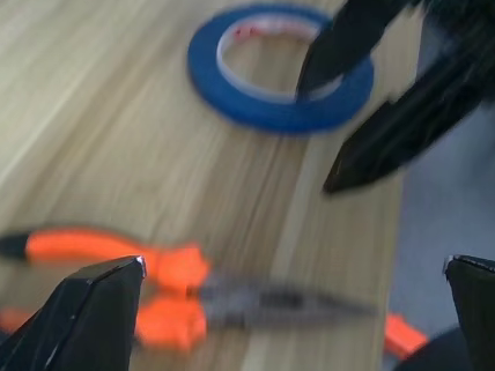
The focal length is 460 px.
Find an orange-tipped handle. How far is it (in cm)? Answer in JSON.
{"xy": [180, 269], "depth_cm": 18.7}
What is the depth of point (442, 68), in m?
0.166
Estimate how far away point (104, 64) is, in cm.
27.1
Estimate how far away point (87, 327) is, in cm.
7.2
